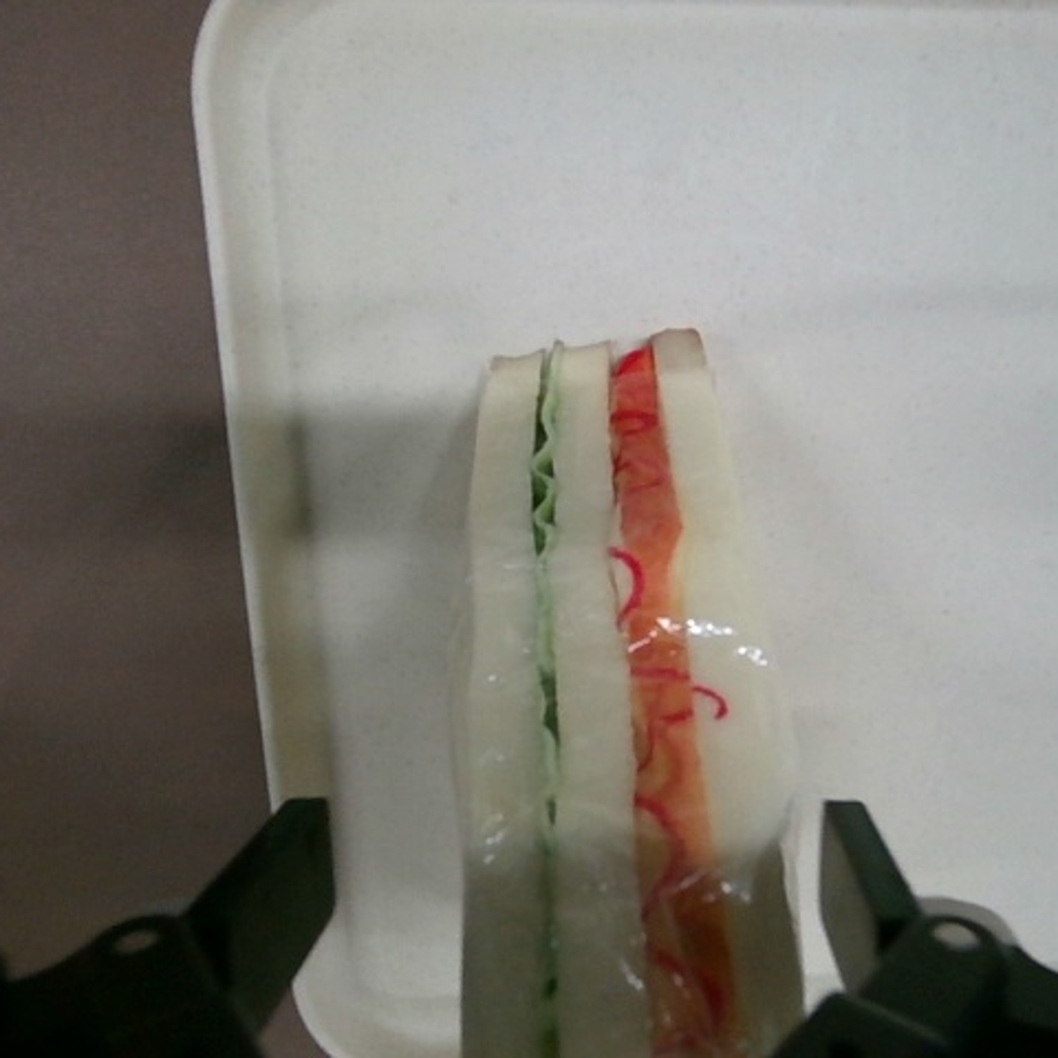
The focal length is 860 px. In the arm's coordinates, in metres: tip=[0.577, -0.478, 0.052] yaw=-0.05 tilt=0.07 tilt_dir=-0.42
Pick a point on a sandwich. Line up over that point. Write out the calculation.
Sandwich: pixel (609, 730)
Spot straight below the gripper: (583, 814)
Offset right in the picture ≈ 0.005 m
Offset up in the picture ≈ 0.028 m
Picture right, in the arm's axes = (cos(yaw), sin(yaw)) = (cos(-0.05), sin(-0.05)) = (0.999, -0.050)
Picture up, in the arm's axes = (-sin(yaw), cos(yaw)) = (0.050, 0.999)
Move = offset right · picture right + offset up · picture up = 0.005 · (0.999, -0.050) + 0.028 · (0.050, 0.999) = (0.006, 0.028) m
Goal = tip + move = (0.577, -0.478) + (0.006, 0.028) = (0.583, -0.450) m
Distance to move = √(0.006² + 0.028²) = 0.029 m
Lined up before moving (within 0.02 m)? 0.029 ≥ 0.02, so no
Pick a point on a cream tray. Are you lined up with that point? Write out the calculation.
Cream tray: pixel (1039, 441)
Spot straight below the gripper: (583, 814)
Offset right in the picture ≈ 0.109 m
Offset up in the picture ≈ 0.067 m
Picture right, in the arm's axes = (cos(yaw), sin(yaw)) = (cos(-0.05), sin(-0.05)) = (0.999, -0.050)
Picture up, in the arm's axes = (-sin(yaw), cos(yaw)) = (0.050, 0.999)
Move = offset right · picture right + offset up · picture up = 0.109 · (0.999, -0.050) + 0.067 · (0.050, 0.999) = (0.112, 0.061) m
Goal = tip + move = (0.577, -0.478) + (0.112, 0.061) = (0.689, -0.417) m
Distance to move = √(0.112² + 0.061²) = 0.128 m
Lined up (within 0.02 m)? 0.128 ≥ 0.02, so no
